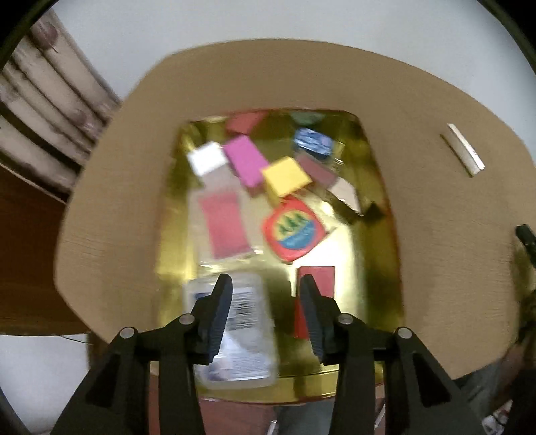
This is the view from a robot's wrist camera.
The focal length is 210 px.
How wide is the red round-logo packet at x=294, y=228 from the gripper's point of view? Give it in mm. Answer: That'd be about 45 mm.
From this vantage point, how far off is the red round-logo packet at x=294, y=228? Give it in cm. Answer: About 15.9 cm from the camera.
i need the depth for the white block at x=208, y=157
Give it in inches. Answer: 6.8 in, roughly.
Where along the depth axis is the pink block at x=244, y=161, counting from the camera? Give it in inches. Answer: Approximately 7.1 in.
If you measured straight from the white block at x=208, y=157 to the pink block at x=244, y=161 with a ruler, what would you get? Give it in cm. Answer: Somewhere around 3.3 cm.
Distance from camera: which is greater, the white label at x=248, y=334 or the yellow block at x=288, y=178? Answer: The farther one is the yellow block.
